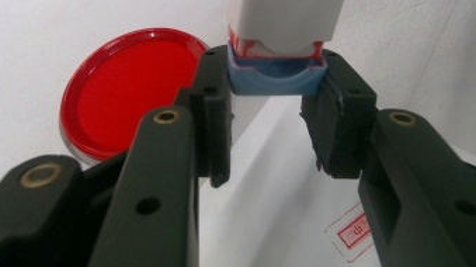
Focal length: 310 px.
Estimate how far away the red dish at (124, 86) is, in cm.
14.7
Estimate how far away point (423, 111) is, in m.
0.134
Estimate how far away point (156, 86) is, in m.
0.147
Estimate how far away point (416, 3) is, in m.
0.170
